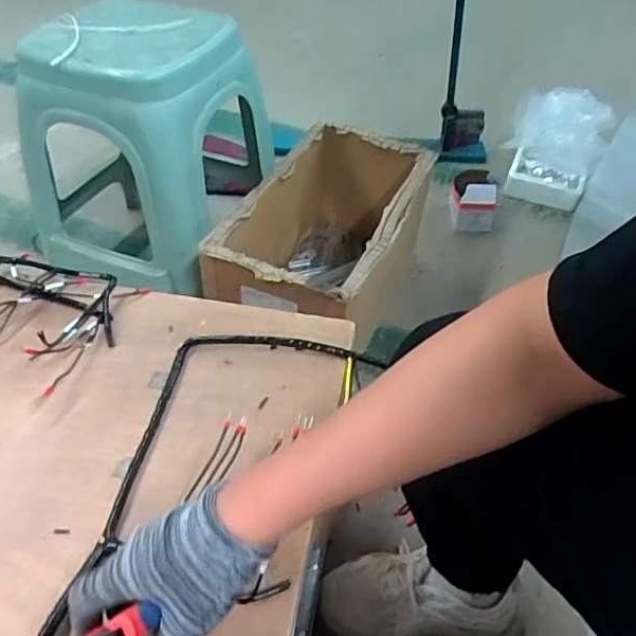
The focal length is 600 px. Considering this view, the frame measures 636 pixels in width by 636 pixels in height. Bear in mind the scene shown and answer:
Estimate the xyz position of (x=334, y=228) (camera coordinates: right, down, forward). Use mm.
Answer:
(35, -187, 1238)

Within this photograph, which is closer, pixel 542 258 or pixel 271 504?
pixel 271 504

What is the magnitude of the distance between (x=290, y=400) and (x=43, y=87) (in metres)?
0.601

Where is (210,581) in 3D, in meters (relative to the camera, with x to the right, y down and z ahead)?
(-0.065, 0.158, 0.359)

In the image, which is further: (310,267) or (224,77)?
(310,267)

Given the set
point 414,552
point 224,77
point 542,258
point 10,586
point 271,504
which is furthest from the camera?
point 542,258

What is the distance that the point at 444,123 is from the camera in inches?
58.98

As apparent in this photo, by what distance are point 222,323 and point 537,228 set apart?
37.45 inches

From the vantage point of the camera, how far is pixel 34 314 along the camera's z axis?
0.718 meters

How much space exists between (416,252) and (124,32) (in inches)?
26.49

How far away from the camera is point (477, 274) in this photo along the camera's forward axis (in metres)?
1.285

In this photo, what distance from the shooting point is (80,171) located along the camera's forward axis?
1493 millimetres

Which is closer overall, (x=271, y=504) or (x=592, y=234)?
(x=271, y=504)

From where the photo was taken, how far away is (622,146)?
52.52 inches

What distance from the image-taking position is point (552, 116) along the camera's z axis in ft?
4.799

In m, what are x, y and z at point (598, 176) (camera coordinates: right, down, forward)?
(0.640, -0.324, 1.366)

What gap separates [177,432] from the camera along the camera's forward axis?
59.4cm

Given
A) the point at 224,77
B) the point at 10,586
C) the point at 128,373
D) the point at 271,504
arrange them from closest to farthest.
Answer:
the point at 271,504, the point at 10,586, the point at 128,373, the point at 224,77

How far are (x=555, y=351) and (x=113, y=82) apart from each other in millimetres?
692

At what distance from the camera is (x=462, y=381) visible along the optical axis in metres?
0.376

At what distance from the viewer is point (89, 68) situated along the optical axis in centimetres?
81.2

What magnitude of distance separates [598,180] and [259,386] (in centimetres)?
108.6

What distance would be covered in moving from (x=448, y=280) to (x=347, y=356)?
0.631m
